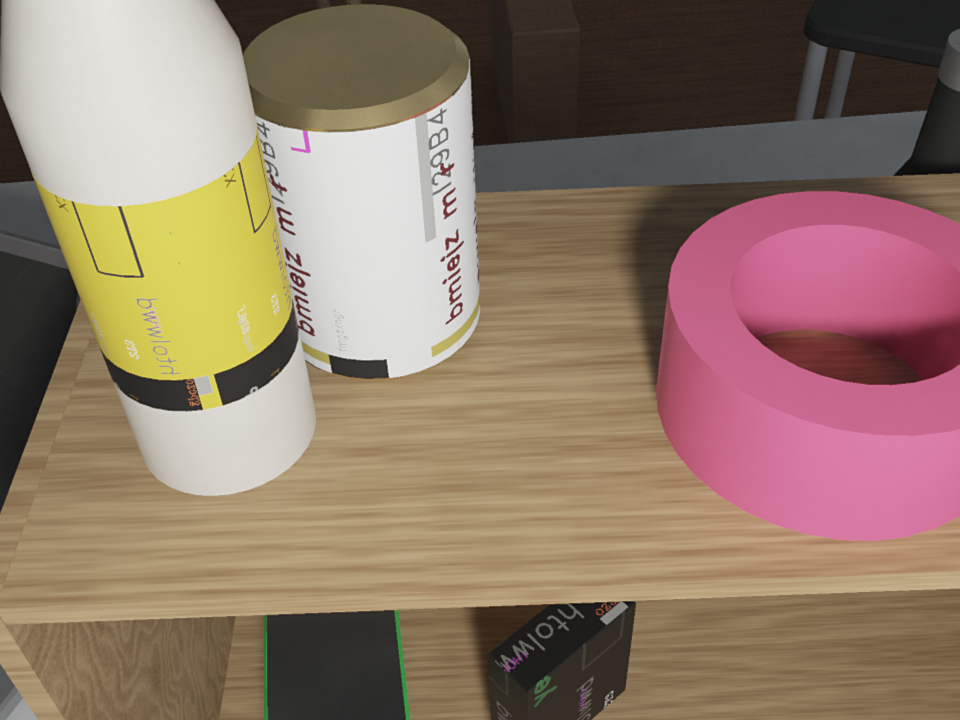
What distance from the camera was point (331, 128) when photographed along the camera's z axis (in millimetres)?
304

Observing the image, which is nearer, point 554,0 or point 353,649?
point 353,649

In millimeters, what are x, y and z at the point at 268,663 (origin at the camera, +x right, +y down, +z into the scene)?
(-115, 165, 578)

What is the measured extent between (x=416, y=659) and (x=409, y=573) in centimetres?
28.3

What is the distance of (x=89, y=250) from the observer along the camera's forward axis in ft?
0.912

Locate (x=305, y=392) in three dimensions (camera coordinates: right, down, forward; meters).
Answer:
(-0.057, 0.011, 0.350)

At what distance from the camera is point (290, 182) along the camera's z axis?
1.056ft

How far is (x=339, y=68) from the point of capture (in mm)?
321

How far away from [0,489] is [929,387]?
1.675 ft

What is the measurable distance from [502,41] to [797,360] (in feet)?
6.188

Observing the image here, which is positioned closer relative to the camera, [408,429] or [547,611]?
[408,429]

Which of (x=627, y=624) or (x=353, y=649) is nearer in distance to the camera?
(x=627, y=624)

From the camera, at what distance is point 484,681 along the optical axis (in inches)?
22.63

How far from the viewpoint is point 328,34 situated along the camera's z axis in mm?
337

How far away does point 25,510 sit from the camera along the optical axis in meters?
0.342

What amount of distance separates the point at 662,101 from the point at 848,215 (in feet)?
6.660

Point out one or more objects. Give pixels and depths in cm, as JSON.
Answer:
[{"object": "can", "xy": [371, 184], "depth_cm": 31.8}]

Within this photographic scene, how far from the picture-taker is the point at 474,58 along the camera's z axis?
2.470 m
